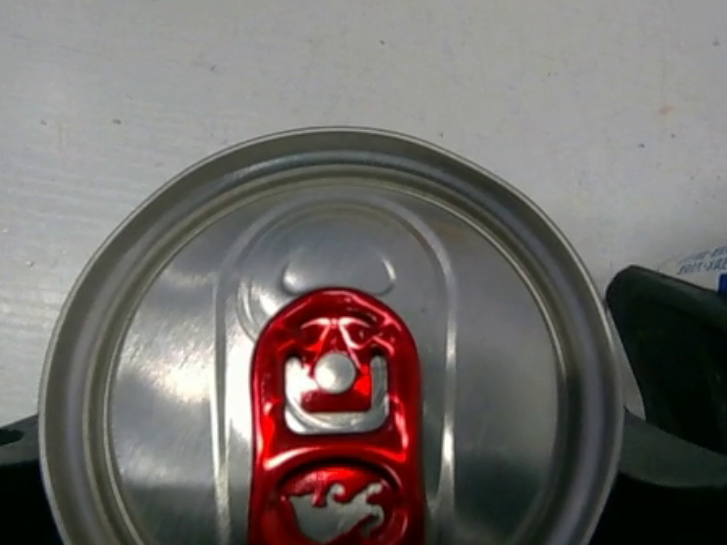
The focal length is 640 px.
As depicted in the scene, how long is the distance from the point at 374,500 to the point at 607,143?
0.194 meters

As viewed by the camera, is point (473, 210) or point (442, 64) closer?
point (473, 210)

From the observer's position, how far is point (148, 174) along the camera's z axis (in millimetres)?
200

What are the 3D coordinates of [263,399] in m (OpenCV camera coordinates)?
(-0.010, 0.013, 0.065)

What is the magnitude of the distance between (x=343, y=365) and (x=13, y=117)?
0.181m

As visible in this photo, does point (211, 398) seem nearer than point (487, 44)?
Yes

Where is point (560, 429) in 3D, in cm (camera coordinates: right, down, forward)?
(2.2, 1.8, 7.1)

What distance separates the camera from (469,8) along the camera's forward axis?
23.0 centimetres

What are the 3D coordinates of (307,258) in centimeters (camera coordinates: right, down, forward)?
(-0.6, -0.2, 7.2)

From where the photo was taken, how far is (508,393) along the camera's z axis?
7.2 centimetres

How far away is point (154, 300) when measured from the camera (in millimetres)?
73

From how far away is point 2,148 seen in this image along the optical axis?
19.7 centimetres

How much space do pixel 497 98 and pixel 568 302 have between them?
0.162m

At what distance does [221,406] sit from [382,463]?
0.018 m

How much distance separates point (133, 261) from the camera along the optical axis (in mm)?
73

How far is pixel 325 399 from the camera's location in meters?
0.065

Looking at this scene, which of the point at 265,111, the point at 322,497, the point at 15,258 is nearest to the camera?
the point at 322,497

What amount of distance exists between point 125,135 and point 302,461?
0.168 metres

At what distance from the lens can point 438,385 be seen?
71 millimetres

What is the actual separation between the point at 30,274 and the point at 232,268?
0.141 meters

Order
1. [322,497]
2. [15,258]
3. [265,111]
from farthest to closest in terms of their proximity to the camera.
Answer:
[265,111]
[15,258]
[322,497]

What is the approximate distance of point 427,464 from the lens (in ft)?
0.219

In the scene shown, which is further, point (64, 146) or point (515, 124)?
point (515, 124)
